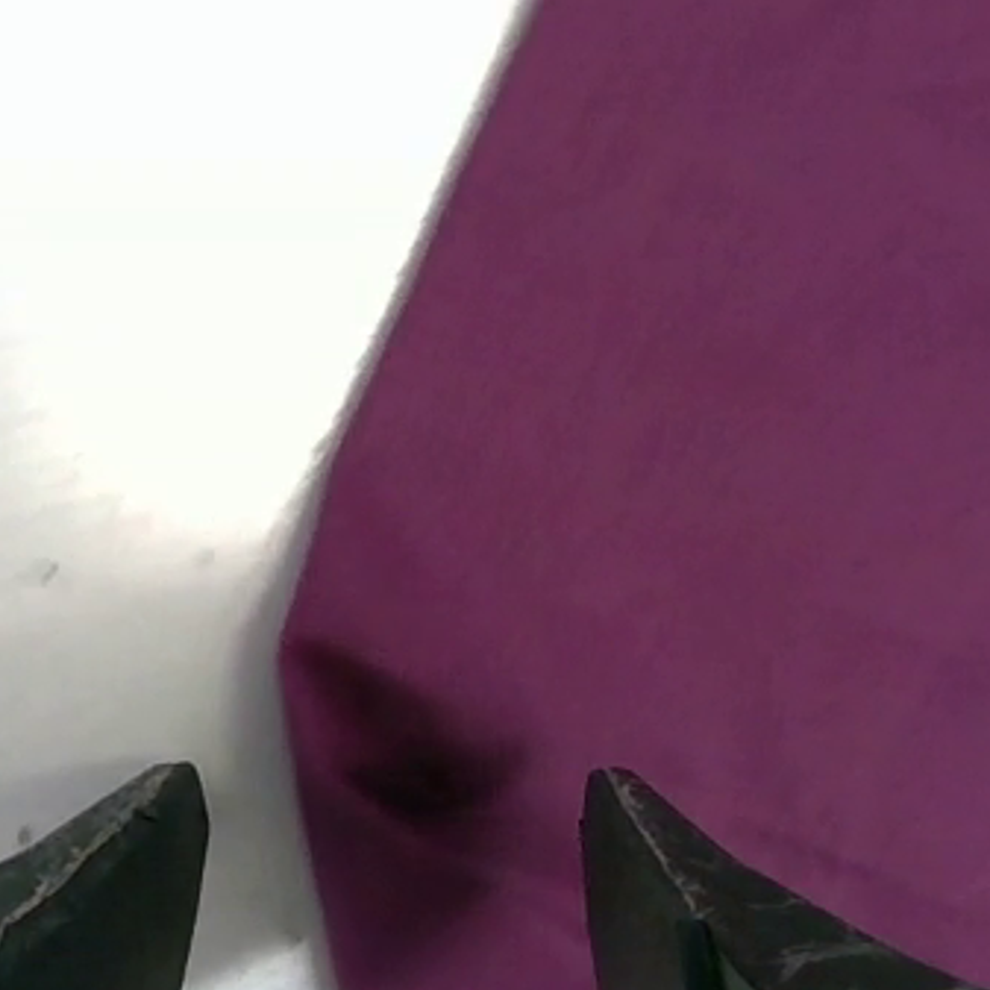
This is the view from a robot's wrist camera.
Side offset from my fingertips to the large deep-purple cloth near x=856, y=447? Tell me briefly.
2.8 in to the right or so.
What's the z-distance of the large deep-purple cloth from the camera? Answer in a sentence.
The camera is 6.9 in from the large deep-purple cloth.
